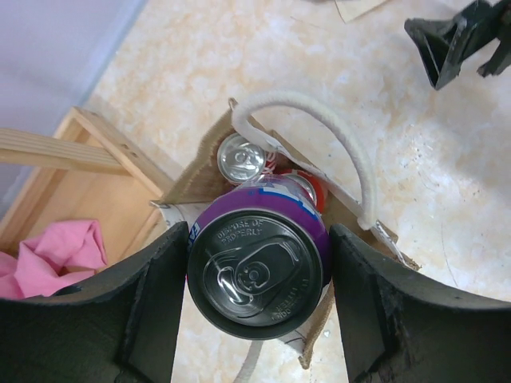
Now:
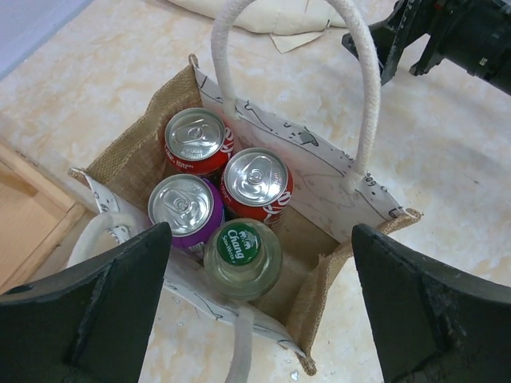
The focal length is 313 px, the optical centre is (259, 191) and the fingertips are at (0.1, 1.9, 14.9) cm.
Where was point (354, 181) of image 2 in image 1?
[366, 225]
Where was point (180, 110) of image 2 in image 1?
[229, 135]
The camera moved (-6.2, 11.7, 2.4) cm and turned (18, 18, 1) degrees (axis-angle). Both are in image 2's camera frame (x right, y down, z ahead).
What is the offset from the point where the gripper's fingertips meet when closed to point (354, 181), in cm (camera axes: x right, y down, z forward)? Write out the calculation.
Same point in image 1: (366, 225)
Lens distortion: small
With the camera's turn undone = (366, 225) rotated by (-18, -18, -1) degrees = (269, 326)
Parallax in y = 326 - 181 = 145 px
Pixels from centre = 326 - 191 = 135 px
Depth = (focal length * move down - pixels from centre * move ahead) / parallax = (313 * 11.7 - 135 * 2.4) / 145 = (3662.1 - 324) / 145 = 3338.1 / 145 = 23.0 cm
Right of the camera = (x - centre x) * depth / focal length = (354 - 259) * 23.0 / 313 = 7.0 cm
Down from the camera = (y - centre y) * depth / focal length = (181 - 191) * 23.0 / 313 = -0.7 cm
Offset = (right, down, depth) - fingertips = (7.0, -0.7, 23.0) - (0.1, 1.9, 14.9) = (6.9, -2.6, 8.1) cm
Between the fingers? no
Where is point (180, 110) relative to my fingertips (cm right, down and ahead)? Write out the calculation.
Same point in image 1: (229, 135)
Lens distortion: small
With the camera's turn undone = (229, 135) rotated by (-18, -18, -1) degrees = (123, 236)
Parallax in y = 236 - 110 = 126 px
Pixels from centre = 236 - 191 = 45 px
Depth = (focal length * move down - pixels from centre * move ahead) / parallax = (313 * 11.7 - 45 * 2.4) / 126 = (3662.1 - 108) / 126 = 3554.1 / 126 = 28.2 cm
Right of the camera = (x - centre x) * depth / focal length = (180 - 259) * 28.2 / 313 = -7.1 cm
Down from the camera = (y - centre y) * depth / focal length = (110 - 191) * 28.2 / 313 = -7.3 cm
Offset = (right, down, depth) - fingertips = (-7.1, -7.3, 28.2) - (0.1, 1.9, 14.9) = (-7.2, -9.2, 13.3) cm
Between the fingers? no
